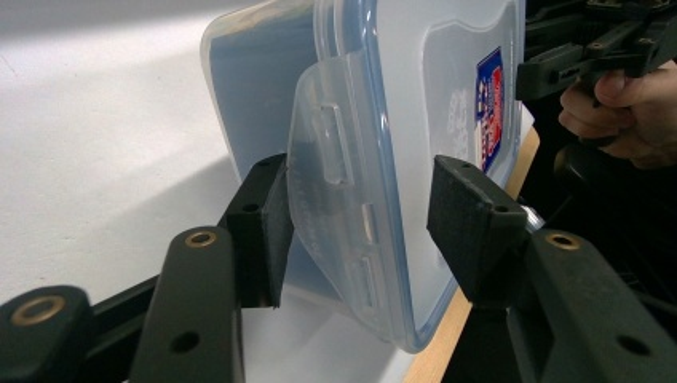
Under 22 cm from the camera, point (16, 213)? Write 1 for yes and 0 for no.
1
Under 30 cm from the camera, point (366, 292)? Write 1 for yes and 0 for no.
1
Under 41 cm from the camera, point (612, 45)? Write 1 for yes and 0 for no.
1
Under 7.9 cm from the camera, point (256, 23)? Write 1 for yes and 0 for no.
0
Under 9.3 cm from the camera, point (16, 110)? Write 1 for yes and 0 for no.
0
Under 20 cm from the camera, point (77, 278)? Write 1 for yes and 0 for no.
1
